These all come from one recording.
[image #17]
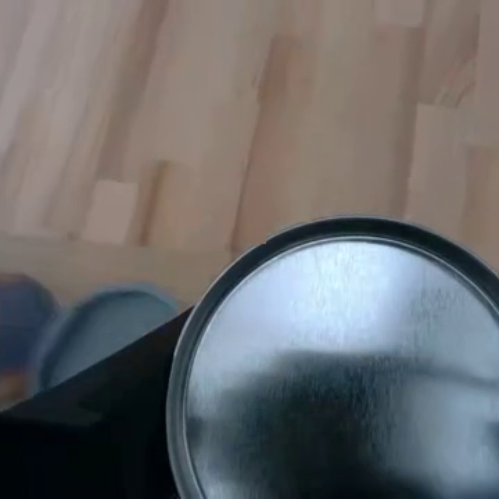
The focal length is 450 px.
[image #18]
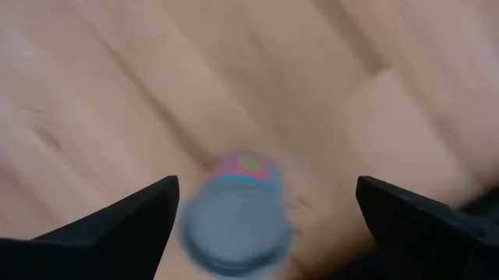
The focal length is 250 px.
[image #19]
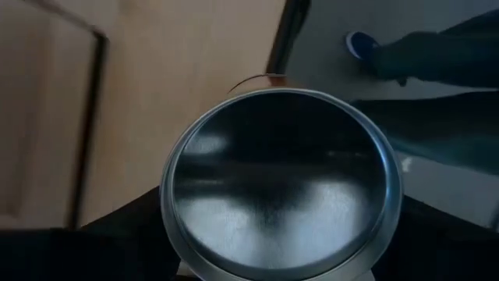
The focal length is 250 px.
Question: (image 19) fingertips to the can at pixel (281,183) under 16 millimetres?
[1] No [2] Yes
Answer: [1] No

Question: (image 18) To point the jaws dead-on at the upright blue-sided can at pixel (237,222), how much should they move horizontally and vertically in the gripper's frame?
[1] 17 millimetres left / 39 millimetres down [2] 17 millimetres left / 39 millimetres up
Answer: [1] 17 millimetres left / 39 millimetres down

